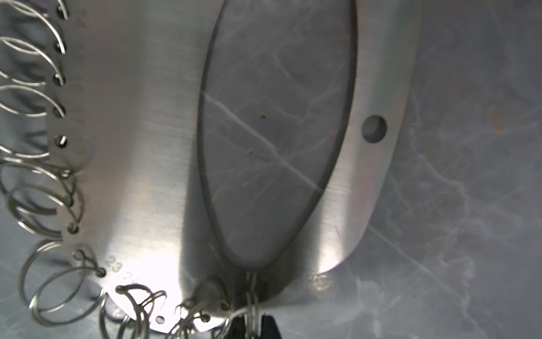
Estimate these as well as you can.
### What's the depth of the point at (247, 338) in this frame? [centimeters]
around 7.9 cm

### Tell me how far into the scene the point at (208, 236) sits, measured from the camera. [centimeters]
around 9.7 cm

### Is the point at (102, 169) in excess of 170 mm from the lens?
no

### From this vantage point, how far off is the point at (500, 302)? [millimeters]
around 117 mm

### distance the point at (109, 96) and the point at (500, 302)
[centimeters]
around 17.6 cm

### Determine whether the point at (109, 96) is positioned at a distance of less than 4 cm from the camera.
no

